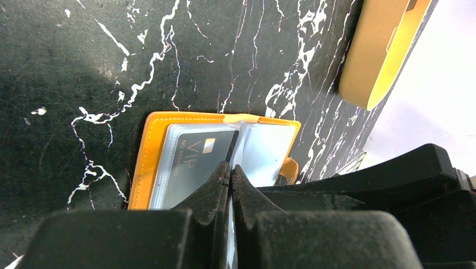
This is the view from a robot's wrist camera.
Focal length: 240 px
Which direction, left or right, aligns the end effector with the dark grey VIP credit card?
A. right B. left
Answer: B. left
What's the remaining forward stroke to the dark grey VIP credit card? I need it in mm.
Answer: 16 mm
